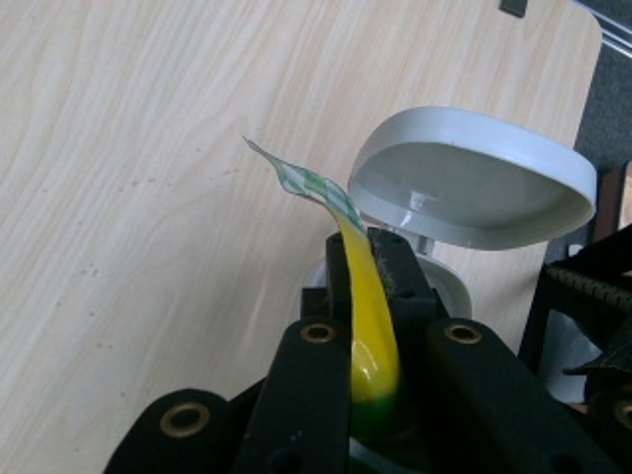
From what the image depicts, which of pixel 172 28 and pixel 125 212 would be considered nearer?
pixel 125 212

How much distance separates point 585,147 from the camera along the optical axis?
1.090 m

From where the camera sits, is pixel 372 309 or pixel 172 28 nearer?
pixel 372 309

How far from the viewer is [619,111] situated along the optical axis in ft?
3.684

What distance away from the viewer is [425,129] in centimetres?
11.7

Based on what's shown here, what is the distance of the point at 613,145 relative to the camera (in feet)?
3.621

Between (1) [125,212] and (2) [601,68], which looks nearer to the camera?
(1) [125,212]

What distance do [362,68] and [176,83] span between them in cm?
13.2

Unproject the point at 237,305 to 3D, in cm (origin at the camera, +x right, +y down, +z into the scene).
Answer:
(-4.9, 4.3, 27.3)

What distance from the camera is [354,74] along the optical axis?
0.313m

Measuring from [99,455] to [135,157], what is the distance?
18.1 cm

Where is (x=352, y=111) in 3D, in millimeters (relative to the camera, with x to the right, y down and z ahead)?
(26, -90, 308)

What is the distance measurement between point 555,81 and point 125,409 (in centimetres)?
38.8

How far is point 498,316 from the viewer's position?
0.296 metres

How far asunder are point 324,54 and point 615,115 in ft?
3.765

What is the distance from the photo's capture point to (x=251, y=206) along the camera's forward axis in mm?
285

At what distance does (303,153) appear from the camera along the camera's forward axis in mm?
297
